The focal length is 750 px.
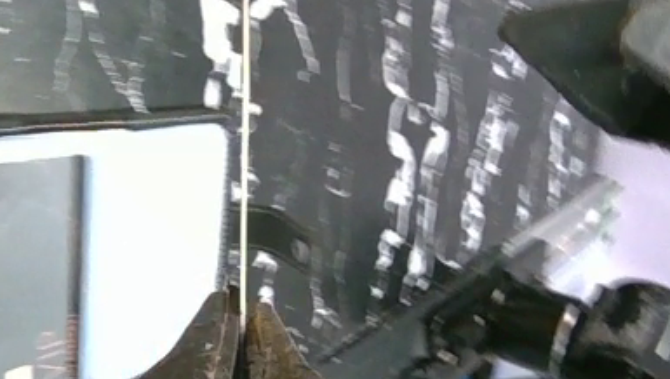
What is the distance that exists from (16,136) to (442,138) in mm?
303

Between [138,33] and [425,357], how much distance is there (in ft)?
1.108

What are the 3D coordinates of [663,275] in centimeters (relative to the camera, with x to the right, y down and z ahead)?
(33.2, 8.8, 80.2)

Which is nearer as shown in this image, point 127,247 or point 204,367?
point 204,367

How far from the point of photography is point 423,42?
1.411 ft

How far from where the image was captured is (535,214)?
2.114 ft

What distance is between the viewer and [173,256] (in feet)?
0.937

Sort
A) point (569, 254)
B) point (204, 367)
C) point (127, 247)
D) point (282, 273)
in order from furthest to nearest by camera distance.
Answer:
point (569, 254) > point (282, 273) > point (127, 247) > point (204, 367)

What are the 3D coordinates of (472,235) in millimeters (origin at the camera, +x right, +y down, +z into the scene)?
(96, 33, 547)

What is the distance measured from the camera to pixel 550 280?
2.301 feet

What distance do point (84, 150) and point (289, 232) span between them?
14.1 centimetres

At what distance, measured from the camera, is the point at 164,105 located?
279 mm

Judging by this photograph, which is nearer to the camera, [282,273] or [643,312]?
[282,273]

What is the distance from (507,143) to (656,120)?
243 millimetres

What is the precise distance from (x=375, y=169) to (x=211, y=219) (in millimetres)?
139

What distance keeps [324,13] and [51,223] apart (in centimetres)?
17.2

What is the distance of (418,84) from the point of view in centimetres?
43.6

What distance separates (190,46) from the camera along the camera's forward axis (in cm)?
28.3

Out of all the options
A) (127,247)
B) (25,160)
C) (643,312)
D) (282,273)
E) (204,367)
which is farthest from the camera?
(643,312)

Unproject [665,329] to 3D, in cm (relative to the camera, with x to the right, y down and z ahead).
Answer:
(21.0, 9.0, 50.5)

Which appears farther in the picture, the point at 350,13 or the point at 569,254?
the point at 569,254

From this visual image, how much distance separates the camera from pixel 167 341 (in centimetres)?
29.3

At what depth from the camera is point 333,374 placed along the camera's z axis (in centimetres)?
42.8
